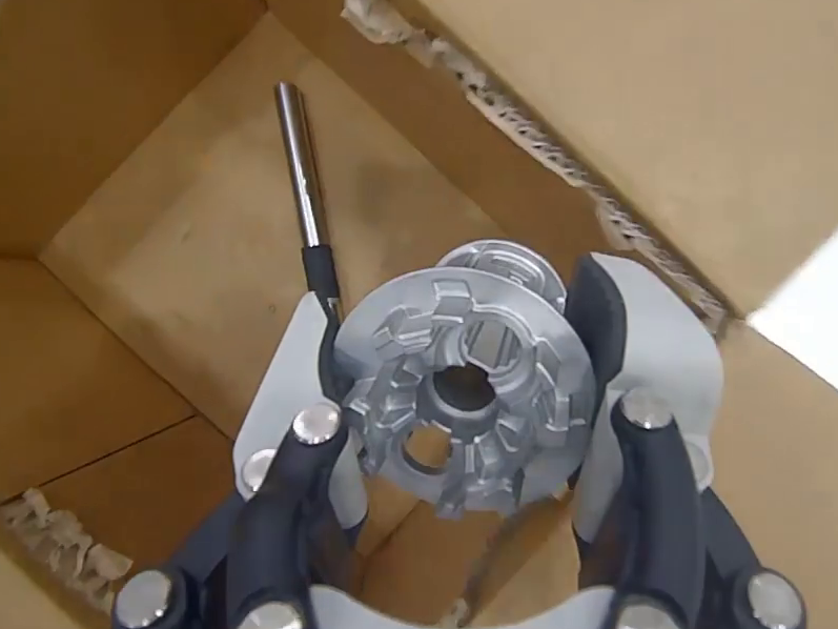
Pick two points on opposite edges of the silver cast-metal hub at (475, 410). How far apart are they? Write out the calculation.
Real size ~ 5.9 cm
Opposite edges: (425, 269), (510, 510)
Apparent size = sqrt((510 - 425)**2 + (510 - 269)**2) = 256 px
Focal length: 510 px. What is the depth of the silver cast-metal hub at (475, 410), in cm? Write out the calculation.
Depth = focal length * real size / apparent size = 510 * 5.9 / 256 = 11.8 cm
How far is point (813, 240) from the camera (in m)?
0.185
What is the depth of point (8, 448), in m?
0.201
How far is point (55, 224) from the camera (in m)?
0.315
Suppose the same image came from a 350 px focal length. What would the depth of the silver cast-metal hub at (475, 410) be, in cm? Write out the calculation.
Depth = focal length * real size / apparent size = 350 * 5.9 / 256 = 8.1 cm
